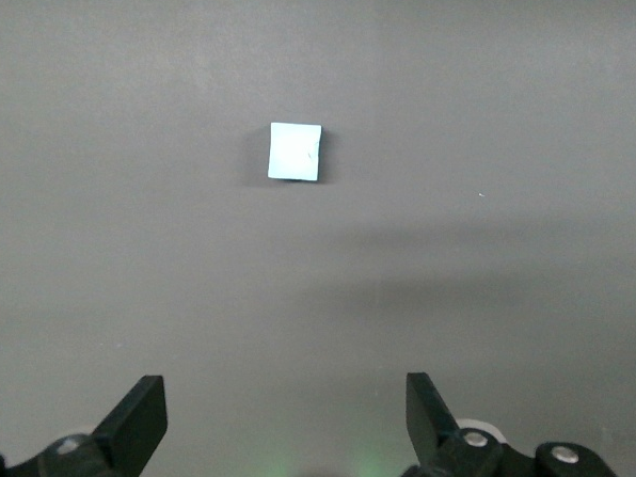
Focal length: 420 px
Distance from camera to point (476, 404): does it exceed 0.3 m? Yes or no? yes
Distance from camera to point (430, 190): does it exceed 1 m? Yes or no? no
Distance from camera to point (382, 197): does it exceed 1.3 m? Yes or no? no
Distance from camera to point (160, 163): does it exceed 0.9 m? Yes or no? no
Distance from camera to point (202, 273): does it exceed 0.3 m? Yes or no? yes
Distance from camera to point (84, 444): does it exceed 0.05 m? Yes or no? yes
